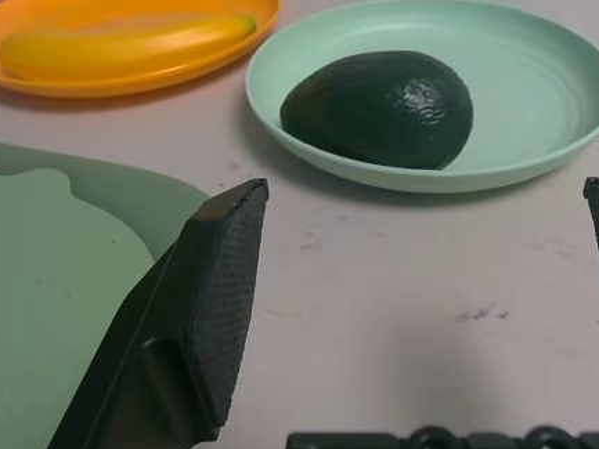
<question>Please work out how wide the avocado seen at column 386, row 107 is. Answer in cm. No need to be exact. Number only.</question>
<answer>5</answer>
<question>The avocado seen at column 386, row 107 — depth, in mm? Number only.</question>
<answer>229</answer>
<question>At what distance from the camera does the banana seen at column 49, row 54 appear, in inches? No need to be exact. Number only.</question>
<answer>12</answer>
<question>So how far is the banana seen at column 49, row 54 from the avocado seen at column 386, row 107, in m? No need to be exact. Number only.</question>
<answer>0.21</answer>
